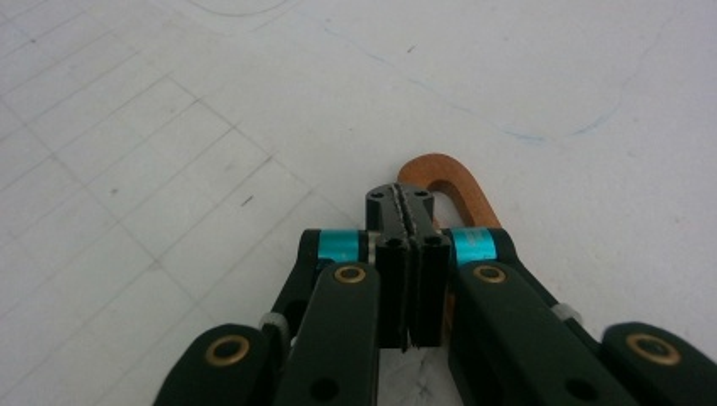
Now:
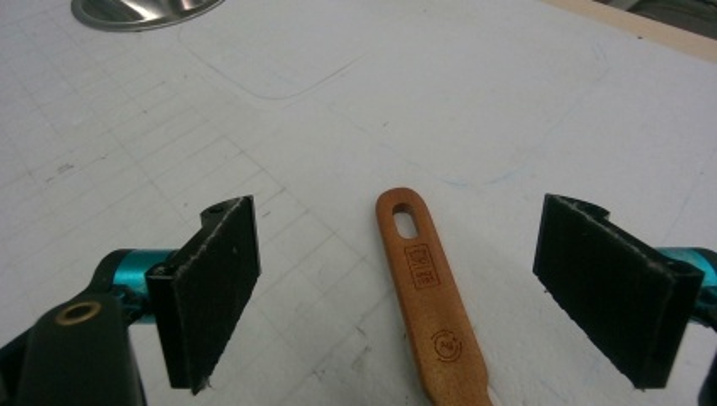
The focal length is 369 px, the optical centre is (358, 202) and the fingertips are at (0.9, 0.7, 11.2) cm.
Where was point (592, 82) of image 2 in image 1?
out of view
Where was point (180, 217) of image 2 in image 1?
[106, 211]
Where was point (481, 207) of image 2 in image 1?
[570, 171]
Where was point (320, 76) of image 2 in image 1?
out of view
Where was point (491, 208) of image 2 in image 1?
[585, 173]
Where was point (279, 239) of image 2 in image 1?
[270, 242]
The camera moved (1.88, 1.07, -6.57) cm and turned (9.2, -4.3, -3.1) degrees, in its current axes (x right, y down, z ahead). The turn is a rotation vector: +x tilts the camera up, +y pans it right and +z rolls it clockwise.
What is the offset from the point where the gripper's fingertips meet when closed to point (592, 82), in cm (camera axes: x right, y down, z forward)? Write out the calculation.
Match in image 1: out of view, so can't triangulate
Estimated depth ≈ 23.4 cm
Right of the camera ≈ 15.0 cm
Down from the camera ≈ -7.7 cm
From the fingertips = (right, down, depth) − fingertips = (15.0, -7.7, 23.4) − (0.9, 0.7, 11.2) = (14.1, -8.4, 12.2) cm
Would the fingertips close on that exact spot? no
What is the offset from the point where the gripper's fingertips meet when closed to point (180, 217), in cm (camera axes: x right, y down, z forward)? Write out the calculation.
Match in image 1: (106, 211)
Lens distortion: small
Without the rotation = (106, 211) rotated by (-9.2, 4.3, 3.1) degrees = (140, 257)
Parallax in x = 140 − 180 = -40 px
Pixels from centre = 140 − 358 = -218 px
Depth = (focal length × move right − pixels from centre × move ahead) / parallax = (369 × 1.88 − (-218) × (-6.57)) / (-40) = (693.72 − 1432.26) / (-40) = -738.54 / (-40) = 18.5 cm
Right of the camera = (x − centre x) × depth / focal length = (180 − 358) × 18.5 / 369 = -8.9 cm
Down from the camera = (y − centre y) × depth / focal length = (217 − 202) × 18.5 / 369 = 0.8 cm
From the fingertips = (right, down, depth) − fingertips = (-8.9, 0.8, 18.5) − (0.9, 0.7, 11.2) = (-9.8, 0.1, 7.3) cm
Would the fingertips close on that exact spot? no
